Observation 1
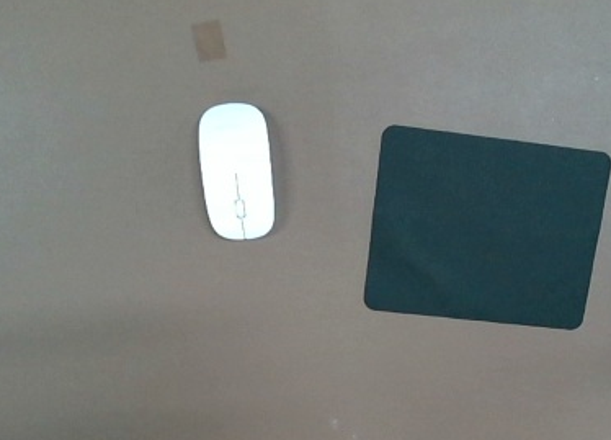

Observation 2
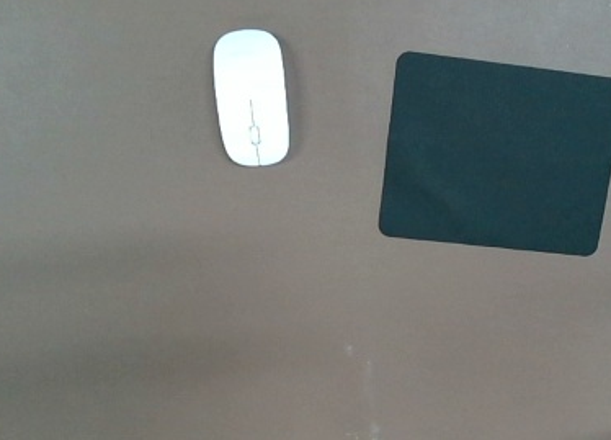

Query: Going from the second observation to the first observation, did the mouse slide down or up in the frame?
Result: down
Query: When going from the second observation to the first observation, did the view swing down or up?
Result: up
